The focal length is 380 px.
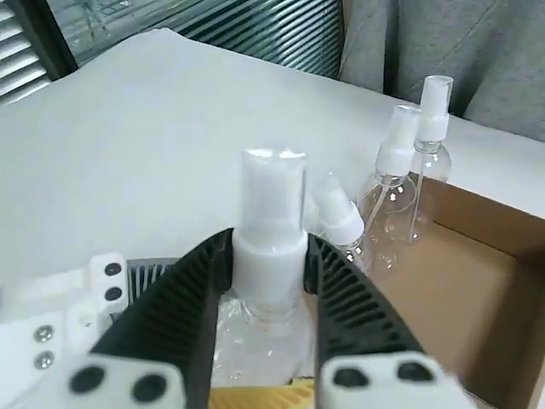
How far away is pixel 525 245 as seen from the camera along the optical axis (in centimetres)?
32.8

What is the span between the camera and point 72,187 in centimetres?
50.3

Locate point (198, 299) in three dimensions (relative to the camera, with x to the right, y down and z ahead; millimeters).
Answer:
(-22, 26, 104)

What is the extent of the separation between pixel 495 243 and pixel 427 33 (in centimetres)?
24.4

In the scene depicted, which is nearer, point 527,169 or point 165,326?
point 165,326

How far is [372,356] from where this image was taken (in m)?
0.083

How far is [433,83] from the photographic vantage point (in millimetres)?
257

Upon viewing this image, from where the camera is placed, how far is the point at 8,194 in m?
0.505

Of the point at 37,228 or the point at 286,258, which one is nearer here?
the point at 286,258

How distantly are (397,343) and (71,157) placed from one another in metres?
0.582

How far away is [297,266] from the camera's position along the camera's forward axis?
0.135 metres

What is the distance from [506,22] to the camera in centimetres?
36.5

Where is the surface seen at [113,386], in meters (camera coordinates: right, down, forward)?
(-0.032, 0.034, 0.072)

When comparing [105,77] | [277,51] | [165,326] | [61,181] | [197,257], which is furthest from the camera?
[277,51]

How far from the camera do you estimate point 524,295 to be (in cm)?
32.4

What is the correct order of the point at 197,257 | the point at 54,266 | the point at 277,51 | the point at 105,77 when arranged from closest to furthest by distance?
the point at 197,257, the point at 54,266, the point at 105,77, the point at 277,51

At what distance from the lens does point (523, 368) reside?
28.2 cm

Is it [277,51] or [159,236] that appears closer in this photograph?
[159,236]

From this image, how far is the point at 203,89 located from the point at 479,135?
443mm

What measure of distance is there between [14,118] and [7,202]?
0.248 metres

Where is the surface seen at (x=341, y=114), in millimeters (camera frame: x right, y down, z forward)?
(87, -132, 564)

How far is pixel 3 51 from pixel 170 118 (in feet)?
0.906

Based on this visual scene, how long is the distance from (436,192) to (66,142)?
1.756 feet
